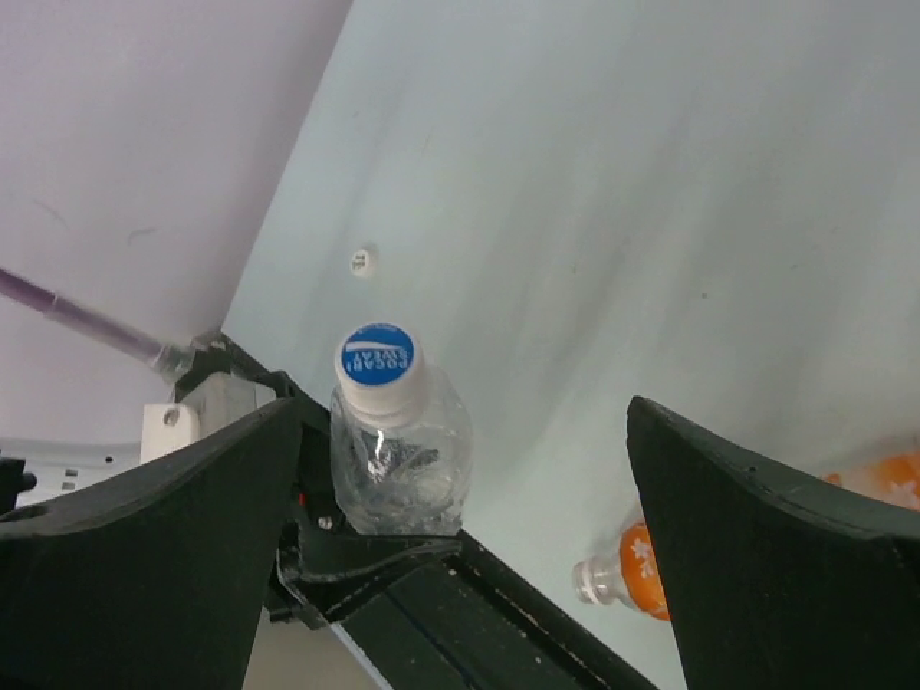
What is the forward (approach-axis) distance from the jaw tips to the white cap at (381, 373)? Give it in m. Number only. 0.029
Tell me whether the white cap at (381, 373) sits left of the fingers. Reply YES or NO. YES
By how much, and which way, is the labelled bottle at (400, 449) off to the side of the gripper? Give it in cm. 2.4 to the left
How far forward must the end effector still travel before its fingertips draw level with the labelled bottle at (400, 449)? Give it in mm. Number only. 26
